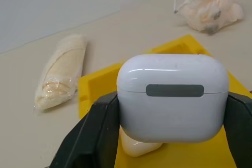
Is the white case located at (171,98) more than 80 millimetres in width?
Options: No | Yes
No
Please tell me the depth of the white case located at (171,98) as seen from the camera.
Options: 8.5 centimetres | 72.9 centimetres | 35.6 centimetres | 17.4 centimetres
8.5 centimetres
